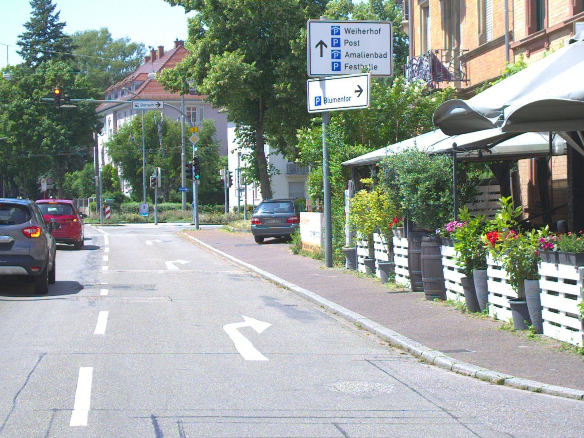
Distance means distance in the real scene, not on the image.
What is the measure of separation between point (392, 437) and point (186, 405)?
172 cm

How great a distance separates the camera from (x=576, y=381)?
10963mm

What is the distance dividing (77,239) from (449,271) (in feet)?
75.0

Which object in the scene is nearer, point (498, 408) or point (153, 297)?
point (498, 408)

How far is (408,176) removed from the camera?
20.3 metres

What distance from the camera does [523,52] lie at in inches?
1045

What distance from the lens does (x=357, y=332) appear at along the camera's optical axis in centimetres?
1524

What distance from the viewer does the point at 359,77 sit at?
2635 cm

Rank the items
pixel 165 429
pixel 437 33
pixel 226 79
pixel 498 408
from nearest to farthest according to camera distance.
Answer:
pixel 165 429 < pixel 498 408 < pixel 437 33 < pixel 226 79

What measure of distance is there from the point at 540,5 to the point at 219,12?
2850 cm

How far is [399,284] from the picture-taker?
2150 cm

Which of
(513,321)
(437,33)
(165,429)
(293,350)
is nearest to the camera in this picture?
(165,429)

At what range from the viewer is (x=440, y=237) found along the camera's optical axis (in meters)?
18.2

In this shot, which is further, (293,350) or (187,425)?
(293,350)

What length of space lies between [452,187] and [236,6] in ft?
111

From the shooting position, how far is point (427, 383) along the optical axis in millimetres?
10971

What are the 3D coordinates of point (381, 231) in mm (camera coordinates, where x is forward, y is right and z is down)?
(23455, 1677, 238)

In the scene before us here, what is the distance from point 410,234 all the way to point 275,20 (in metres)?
31.1

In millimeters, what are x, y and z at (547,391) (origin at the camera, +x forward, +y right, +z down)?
(10551, 2156, 1448)

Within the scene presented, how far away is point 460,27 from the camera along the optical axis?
32.3 m

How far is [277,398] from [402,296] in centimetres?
982

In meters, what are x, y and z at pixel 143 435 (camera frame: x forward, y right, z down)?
(8.16, -0.97, 1.40)
